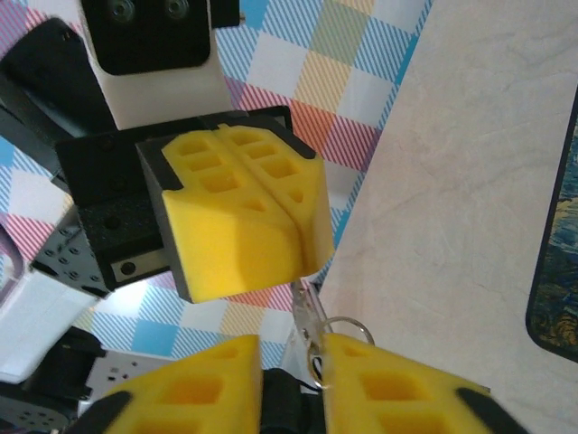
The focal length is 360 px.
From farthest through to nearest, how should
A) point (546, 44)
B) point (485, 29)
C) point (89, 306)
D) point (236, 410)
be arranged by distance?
point (485, 29) → point (546, 44) → point (89, 306) → point (236, 410)

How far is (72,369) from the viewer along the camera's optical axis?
0.386 meters

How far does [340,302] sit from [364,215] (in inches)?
6.10

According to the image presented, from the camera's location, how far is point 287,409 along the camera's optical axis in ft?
1.467

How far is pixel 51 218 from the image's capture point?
0.657 meters

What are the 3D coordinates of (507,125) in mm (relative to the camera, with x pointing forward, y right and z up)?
(355, 224, 94)

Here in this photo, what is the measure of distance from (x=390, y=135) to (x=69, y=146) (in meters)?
0.545

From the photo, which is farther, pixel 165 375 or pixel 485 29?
pixel 485 29

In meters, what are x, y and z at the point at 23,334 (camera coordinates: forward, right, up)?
(0.301, -0.224, -0.100)

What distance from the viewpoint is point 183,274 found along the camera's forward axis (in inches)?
3.93

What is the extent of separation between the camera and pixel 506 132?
354 mm

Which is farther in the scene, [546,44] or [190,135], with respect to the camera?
[546,44]

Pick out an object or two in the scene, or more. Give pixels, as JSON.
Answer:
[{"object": "wire ring", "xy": [347, 327]}]

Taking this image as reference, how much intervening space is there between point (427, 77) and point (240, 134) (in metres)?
0.493

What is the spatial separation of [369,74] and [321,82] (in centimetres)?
9.1

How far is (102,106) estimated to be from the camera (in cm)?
18.7

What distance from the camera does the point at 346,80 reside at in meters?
0.649

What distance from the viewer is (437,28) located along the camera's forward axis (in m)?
0.531
